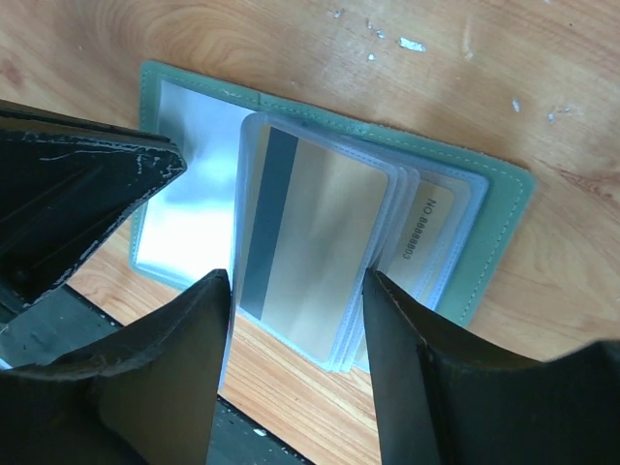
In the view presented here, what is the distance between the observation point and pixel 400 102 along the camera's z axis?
143mm

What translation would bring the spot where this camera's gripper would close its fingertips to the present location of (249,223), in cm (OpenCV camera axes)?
(-1.6, -2.0, 0.4)

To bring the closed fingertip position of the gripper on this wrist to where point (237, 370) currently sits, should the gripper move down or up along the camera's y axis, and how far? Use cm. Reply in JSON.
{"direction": "down", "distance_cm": 6.0}

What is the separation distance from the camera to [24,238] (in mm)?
134

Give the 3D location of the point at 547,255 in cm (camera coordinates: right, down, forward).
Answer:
(8.2, 0.8, 14.6)

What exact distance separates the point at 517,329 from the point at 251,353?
129 millimetres

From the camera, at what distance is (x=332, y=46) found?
144 millimetres

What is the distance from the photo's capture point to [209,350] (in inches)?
4.55

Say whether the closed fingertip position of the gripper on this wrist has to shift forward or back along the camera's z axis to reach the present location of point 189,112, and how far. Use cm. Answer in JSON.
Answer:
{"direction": "forward", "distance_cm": 2.5}

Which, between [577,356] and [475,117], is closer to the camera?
[577,356]

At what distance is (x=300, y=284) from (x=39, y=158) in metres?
0.098

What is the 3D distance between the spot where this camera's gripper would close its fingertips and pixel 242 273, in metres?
0.024

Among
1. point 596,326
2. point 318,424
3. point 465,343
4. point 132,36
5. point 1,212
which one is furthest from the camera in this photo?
point 318,424

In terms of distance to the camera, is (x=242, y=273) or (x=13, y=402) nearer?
(x=13, y=402)

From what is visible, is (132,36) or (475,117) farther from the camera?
(132,36)

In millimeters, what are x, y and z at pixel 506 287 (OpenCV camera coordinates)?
(72, 20, 156)

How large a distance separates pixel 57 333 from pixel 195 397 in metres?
0.233

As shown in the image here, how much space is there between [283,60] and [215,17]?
31mm

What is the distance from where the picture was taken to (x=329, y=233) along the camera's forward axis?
14.7 centimetres

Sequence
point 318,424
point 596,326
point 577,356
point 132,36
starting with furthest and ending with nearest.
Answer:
point 318,424
point 132,36
point 596,326
point 577,356

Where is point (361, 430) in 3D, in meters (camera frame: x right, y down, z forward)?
(0.026, 0.101, 0.213)

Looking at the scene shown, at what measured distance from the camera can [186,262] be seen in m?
0.211

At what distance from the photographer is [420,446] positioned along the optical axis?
77mm

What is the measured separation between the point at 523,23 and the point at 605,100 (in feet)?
0.107

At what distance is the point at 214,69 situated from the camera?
0.535 ft

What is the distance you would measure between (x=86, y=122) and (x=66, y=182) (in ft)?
0.092

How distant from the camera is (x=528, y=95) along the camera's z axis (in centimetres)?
12.9
